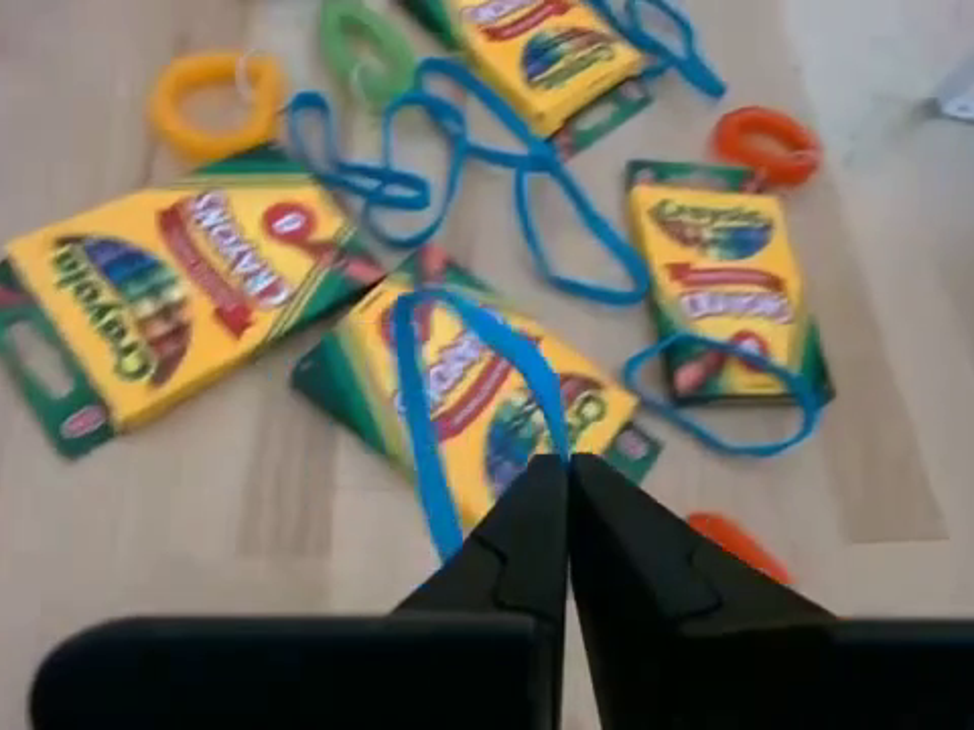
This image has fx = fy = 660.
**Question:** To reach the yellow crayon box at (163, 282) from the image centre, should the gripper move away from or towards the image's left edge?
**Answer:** towards

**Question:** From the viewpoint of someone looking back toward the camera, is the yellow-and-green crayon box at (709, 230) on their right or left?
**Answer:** left

